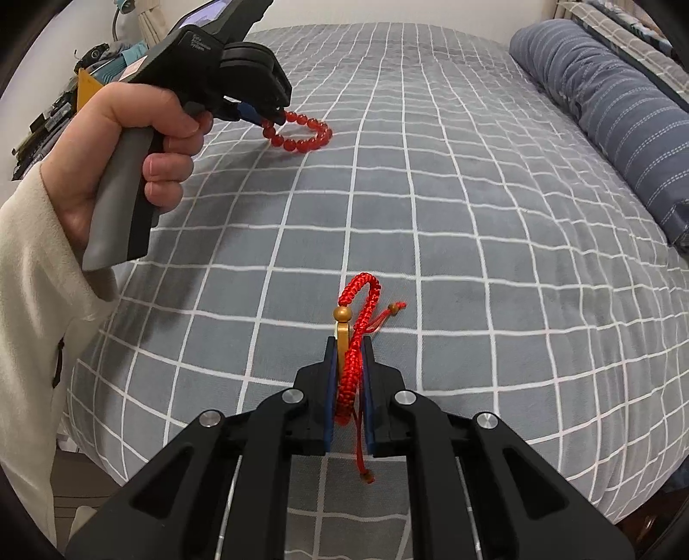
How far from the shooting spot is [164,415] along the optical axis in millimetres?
120

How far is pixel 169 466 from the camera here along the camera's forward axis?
1.60 inches

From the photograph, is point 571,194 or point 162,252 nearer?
point 162,252

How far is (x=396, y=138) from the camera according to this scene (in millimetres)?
258

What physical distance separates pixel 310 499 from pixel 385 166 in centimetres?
25.9

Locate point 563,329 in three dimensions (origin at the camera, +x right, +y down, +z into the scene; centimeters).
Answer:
(15.9, 3.6, 14.9)

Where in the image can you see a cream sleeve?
(34,302)

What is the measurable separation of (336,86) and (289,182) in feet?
0.982

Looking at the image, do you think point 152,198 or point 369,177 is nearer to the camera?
point 152,198

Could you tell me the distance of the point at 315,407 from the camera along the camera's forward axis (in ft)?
0.238

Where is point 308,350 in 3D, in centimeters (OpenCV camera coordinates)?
(-2.4, 4.0, 14.7)

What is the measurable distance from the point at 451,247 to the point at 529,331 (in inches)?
3.30

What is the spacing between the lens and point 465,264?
17.5cm

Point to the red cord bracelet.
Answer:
[359, 310]

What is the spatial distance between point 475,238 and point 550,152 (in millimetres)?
257

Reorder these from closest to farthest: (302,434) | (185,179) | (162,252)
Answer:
(302,434) < (185,179) < (162,252)

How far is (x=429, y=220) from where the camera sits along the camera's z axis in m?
0.194

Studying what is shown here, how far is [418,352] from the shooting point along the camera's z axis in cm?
14.7

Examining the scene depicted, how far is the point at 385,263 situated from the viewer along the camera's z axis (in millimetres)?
177
